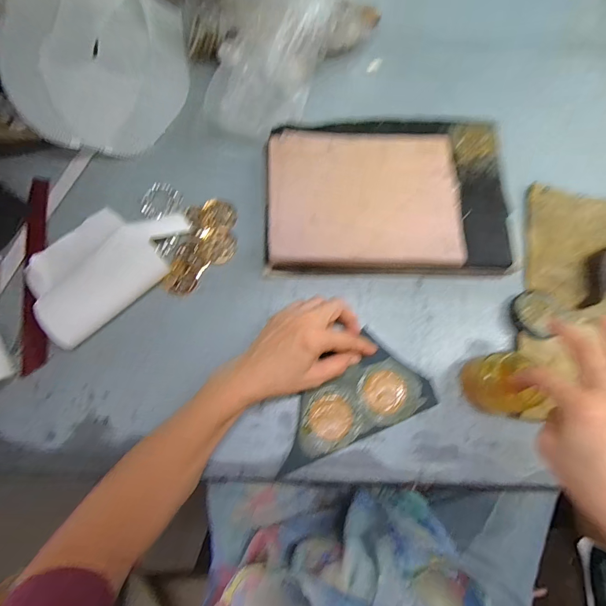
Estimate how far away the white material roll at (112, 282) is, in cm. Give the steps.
Endpoints: (38, 324), (183, 216)
Real size ~ 21.9 cm
Size in the image = sqrt((183 - 38)**2 + (324 - 216)**2) = 181 px
Focal length ~ 320 px
Depth = focal length * real size / size in the image = 320 * 21.9 / 181 = 38.7 cm
